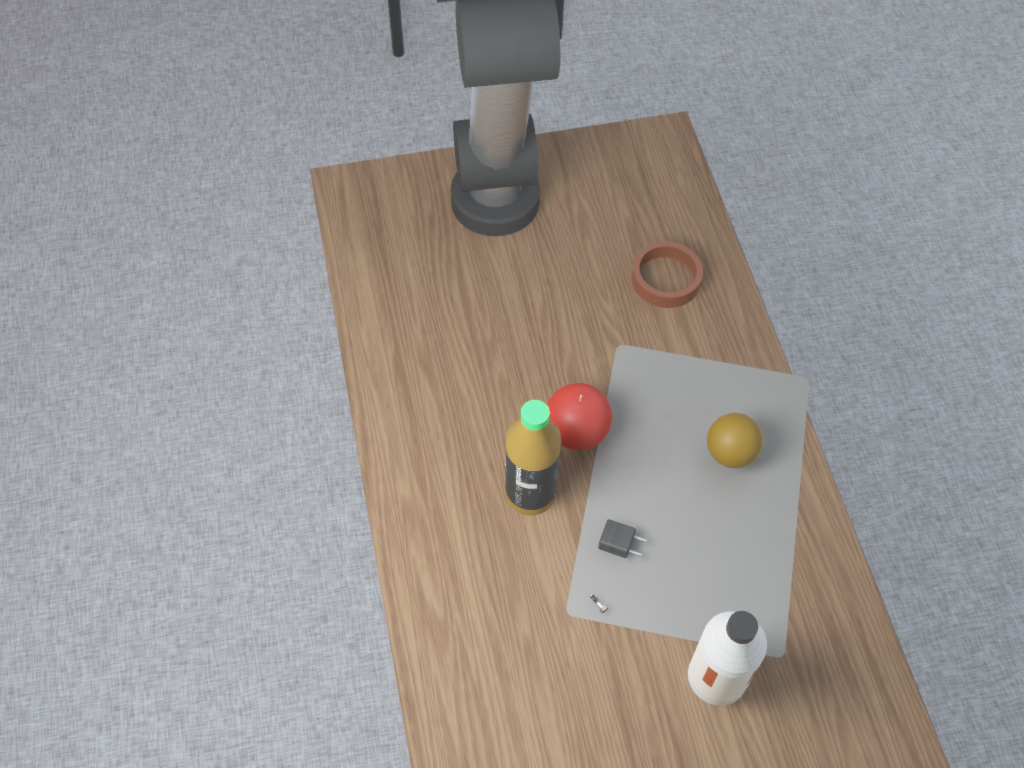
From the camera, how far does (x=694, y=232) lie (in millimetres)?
1639

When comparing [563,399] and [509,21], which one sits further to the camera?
[563,399]

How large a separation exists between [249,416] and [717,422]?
1158 millimetres

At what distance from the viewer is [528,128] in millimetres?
1537

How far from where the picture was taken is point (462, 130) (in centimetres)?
153.4

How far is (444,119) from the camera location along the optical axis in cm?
271.6

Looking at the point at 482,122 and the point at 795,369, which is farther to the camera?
the point at 795,369

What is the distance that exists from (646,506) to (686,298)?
0.30 meters

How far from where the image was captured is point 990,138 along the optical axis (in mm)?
2705

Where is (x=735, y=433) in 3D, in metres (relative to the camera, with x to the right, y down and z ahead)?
(0.262, 0.058, 1.398)

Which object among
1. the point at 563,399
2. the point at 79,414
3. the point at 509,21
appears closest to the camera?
the point at 509,21

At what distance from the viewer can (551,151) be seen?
171.4cm

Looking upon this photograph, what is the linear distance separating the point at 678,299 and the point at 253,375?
1079 millimetres

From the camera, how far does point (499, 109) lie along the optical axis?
137.1cm

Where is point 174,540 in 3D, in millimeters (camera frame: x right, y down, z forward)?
(-612, 284, 2163)

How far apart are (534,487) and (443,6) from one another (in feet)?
6.19

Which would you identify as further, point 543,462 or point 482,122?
point 482,122

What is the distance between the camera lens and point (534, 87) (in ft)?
9.10

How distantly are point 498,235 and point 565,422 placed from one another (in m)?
0.34

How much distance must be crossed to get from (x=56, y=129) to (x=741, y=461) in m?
1.94

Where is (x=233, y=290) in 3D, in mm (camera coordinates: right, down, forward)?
(-573, -193, 2457)

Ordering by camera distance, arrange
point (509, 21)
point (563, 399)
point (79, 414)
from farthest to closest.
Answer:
point (79, 414)
point (563, 399)
point (509, 21)

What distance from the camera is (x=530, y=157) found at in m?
1.54
